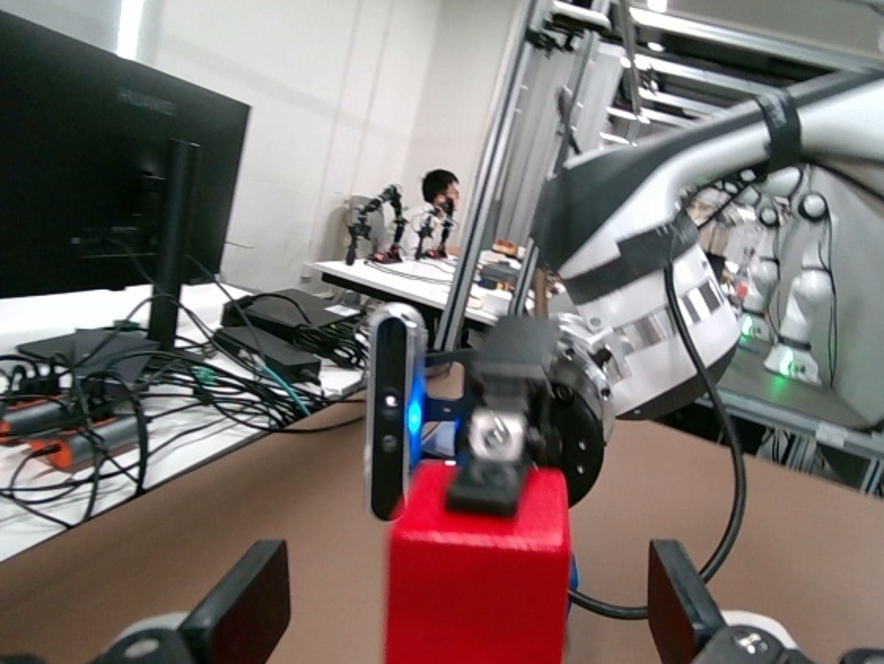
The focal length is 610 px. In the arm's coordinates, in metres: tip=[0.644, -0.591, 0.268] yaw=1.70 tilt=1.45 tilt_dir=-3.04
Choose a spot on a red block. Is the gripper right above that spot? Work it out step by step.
Red block: at (477, 582)
Going straight down, the gripper lands at: (468, 556)
Offset right in the picture: about 0.004 m
Offset up in the picture: about -0.002 m
Picture right, in the arm's axes = (cos(yaw), sin(yaw)) = (cos(1.70), sin(1.70)) = (-0.129, 0.992)
Picture up, in the arm's axes = (-sin(yaw), cos(yaw)) = (-0.992, -0.129)
Move = offset right * picture right + offset up * picture up = 0.004 * (-0.129, 0.992) + (-0.002) * (-0.992, -0.129) = (0.001, 0.004) m
Target = tip + move = (0.644, -0.591) + (0.001, 0.004) = (0.645, -0.587) m
Length of the move = sqrt(0.001^2 + 0.004^2) = 0.004 m
Lined up (within 0.02 m)? 0.004 < 0.02, so yes
